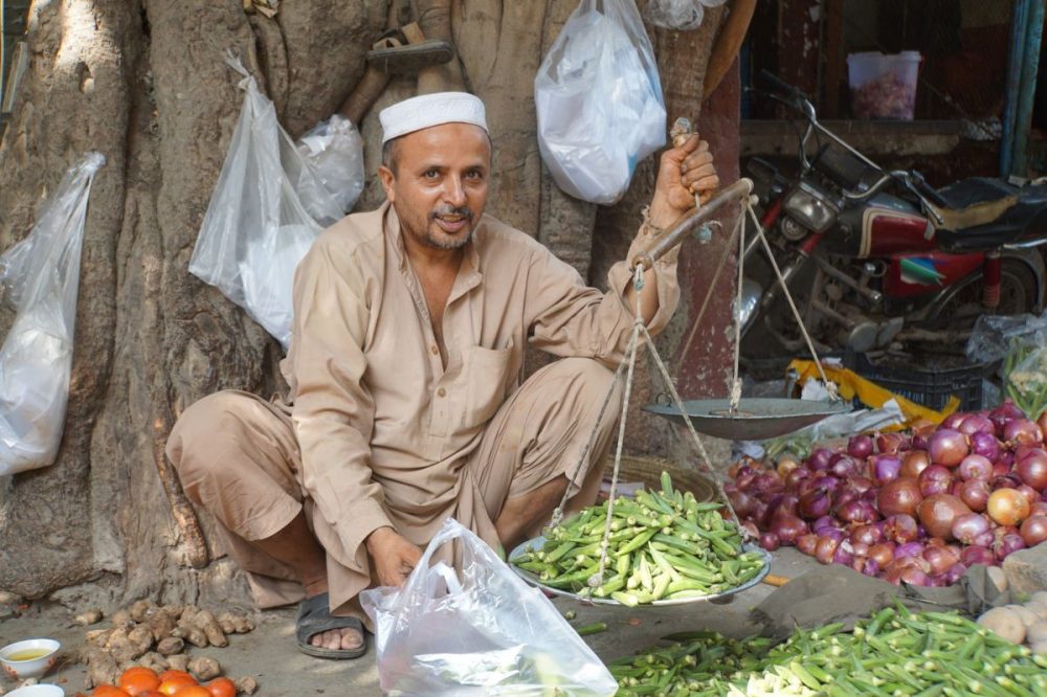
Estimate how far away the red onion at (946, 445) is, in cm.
387.1
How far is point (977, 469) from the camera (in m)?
3.756
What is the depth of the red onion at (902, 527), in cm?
370.7
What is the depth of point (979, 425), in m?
3.947
